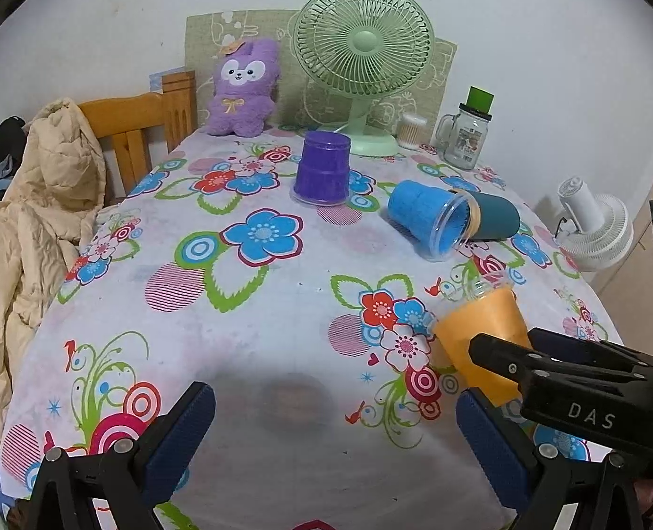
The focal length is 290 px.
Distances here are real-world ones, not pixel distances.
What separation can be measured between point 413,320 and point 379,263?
0.072 metres

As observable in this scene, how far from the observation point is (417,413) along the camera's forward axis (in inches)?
6.69

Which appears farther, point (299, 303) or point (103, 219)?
point (103, 219)

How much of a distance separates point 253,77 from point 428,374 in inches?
22.48

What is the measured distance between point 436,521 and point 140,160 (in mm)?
839

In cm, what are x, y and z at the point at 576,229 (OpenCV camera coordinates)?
(72.9, -13.4, 61.6)

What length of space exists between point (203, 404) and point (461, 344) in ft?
0.516

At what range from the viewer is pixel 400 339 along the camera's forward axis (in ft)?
0.706

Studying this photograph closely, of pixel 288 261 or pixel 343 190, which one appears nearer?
pixel 288 261

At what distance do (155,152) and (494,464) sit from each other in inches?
32.40

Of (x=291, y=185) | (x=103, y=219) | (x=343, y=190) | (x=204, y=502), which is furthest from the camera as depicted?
(x=103, y=219)

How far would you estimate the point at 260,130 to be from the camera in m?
0.538

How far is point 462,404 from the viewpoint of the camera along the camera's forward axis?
0.095m

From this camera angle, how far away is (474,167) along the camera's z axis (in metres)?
0.597

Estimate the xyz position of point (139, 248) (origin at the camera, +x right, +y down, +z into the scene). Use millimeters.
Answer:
(-195, -23, 259)

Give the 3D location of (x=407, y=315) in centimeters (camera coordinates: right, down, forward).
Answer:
(6.8, 4.2, 23.5)

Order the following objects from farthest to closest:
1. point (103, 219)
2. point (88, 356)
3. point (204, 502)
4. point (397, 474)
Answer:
point (103, 219), point (88, 356), point (397, 474), point (204, 502)

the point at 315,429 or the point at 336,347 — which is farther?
the point at 336,347

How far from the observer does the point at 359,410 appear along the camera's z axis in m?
0.169

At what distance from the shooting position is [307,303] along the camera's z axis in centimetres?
23.1

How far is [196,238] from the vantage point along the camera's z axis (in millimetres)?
278

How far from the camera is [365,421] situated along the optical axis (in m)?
0.163

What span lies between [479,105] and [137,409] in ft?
2.257
